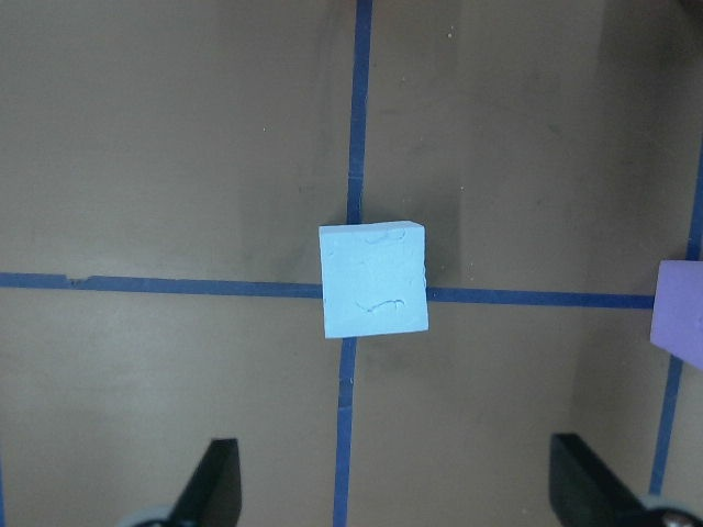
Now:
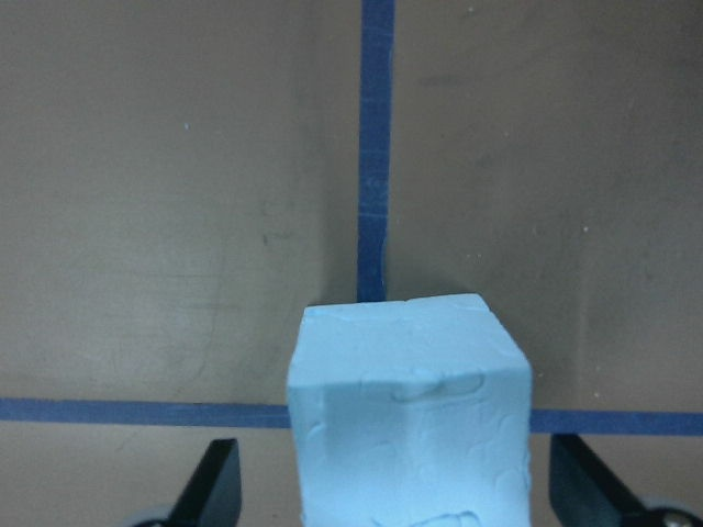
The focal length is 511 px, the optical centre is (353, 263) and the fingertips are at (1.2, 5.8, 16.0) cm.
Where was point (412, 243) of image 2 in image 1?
[375, 193]
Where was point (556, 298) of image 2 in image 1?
[448, 225]
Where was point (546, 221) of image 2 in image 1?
[442, 183]
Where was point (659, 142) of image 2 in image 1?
[495, 145]
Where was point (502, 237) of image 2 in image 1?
[421, 190]
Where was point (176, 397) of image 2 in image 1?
[246, 279]
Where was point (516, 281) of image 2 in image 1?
[428, 215]
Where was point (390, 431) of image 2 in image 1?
[364, 257]
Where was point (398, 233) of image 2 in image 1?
[368, 187]
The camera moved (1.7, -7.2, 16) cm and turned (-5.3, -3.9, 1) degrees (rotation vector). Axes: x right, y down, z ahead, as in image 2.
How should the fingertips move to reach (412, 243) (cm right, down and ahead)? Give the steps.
Same point in image 1: (375, 193)
Lens distortion: small
With the camera's turn undone = (375, 193) rotated by (5.3, 3.9, -1) degrees = (409, 143)
Parallax in y = 143 − 243 = -100 px
Pixels from centre = 143 − 263 = -120 px
Depth = (focal length × move down − pixels from centre × move ahead) / parallax = (511 × (-7.2) − (-120) × 16) / (-100) = (-3679.2 − (-1920)) / (-100) = -1759.2 / (-100) = 17.6 cm
Right of the camera = (x − centre x) × depth / focal length = (412 − 353) × 17.6 / 511 = 2.0 cm
Down from the camera = (y − centre y) × depth / focal length = (243 − 263) × 17.6 / 511 = -0.7 cm
From the fingertips = (right, down, depth) − fingertips = (2.0, -0.7, 17.6) − (1.2, 5.8, 16.0) = (0.8, -6.5, 1.6) cm
Between the fingers? no
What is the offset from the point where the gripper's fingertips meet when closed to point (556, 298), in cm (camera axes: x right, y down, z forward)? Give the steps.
Same point in image 1: (448, 225)
Lens distortion: small
With the camera's turn undone = (448, 225) rotated by (5.3, 3.9, -1) degrees = (485, 174)
Parallax in y = 174 − 298 = -124 px
Pixels from centre = 174 − 263 = -89 px
Depth = (focal length × move down − pixels from centre × move ahead) / parallax = (511 × (-7.2) − (-89) × 16) / (-124) = (-3679.2 − (-1424)) / (-124) = -2255.2 / (-124) = 18.2 cm
Right of the camera = (x − centre x) × depth / focal length = (556 − 353) × 18.2 / 511 = 7.2 cm
Down from the camera = (y − centre y) × depth / focal length = (298 − 263) × 18.2 / 511 = 1.2 cm
From the fingertips = (right, down, depth) − fingertips = (7.2, 1.2, 18.2) − (1.2, 5.8, 16.0) = (6.0, -4.6, 2.2) cm
Between the fingers? no
